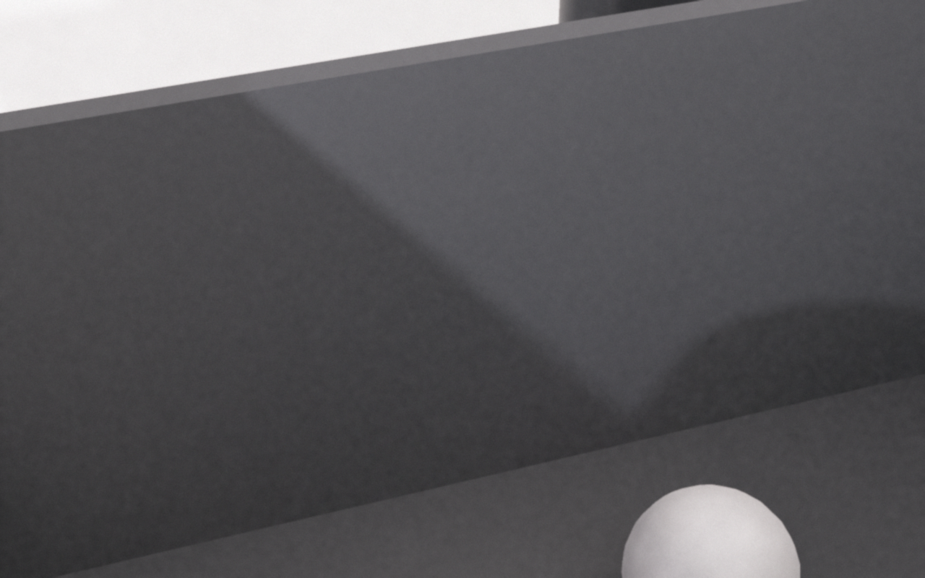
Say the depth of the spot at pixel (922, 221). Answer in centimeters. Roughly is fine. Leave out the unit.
52
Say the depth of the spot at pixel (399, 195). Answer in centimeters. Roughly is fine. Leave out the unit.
43
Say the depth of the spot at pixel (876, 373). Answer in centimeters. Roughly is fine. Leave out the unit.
58
